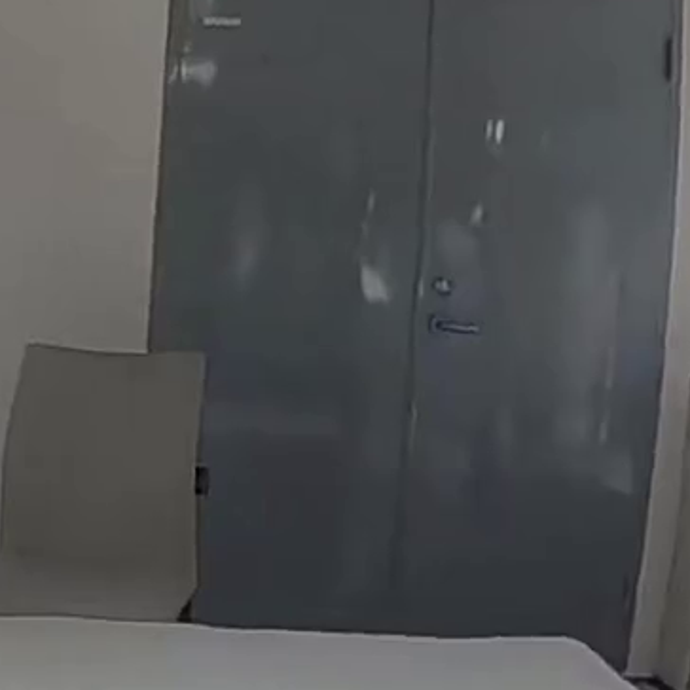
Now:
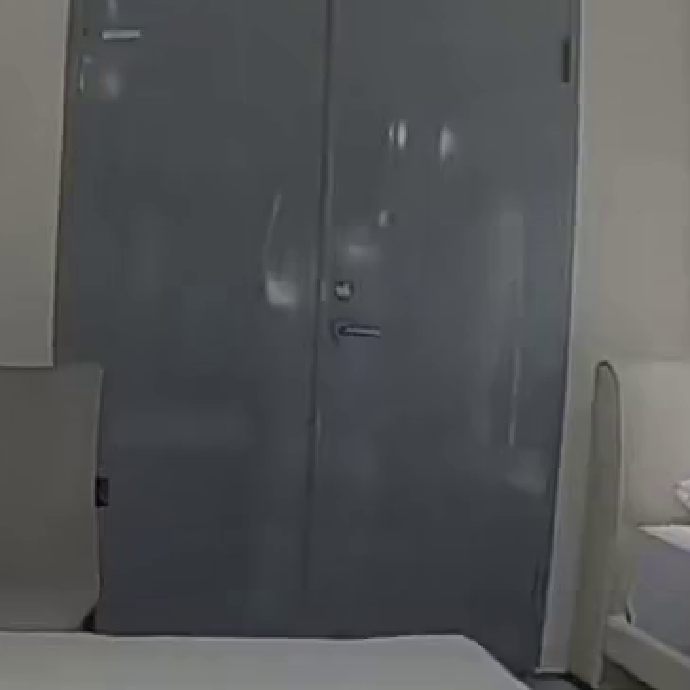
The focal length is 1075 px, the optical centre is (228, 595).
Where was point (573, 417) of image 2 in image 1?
[667, 421]
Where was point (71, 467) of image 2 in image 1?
[170, 456]
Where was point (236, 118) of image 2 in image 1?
[336, 109]
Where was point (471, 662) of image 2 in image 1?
[573, 665]
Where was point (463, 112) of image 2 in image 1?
[562, 110]
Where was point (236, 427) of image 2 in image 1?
[330, 420]
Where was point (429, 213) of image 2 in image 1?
[528, 210]
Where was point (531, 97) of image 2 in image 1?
[632, 96]
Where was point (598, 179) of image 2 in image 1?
out of view
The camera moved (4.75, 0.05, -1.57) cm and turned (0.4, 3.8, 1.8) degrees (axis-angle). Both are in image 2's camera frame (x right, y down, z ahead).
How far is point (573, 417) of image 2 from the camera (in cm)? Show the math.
Match in image 1: (667, 421)
Lens distortion: too large to triangulate
Depth ≈ 300.7 cm
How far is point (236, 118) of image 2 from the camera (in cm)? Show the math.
Match in image 1: (336, 109)
Lens distortion: too large to triangulate
Depth ≈ 272.5 cm
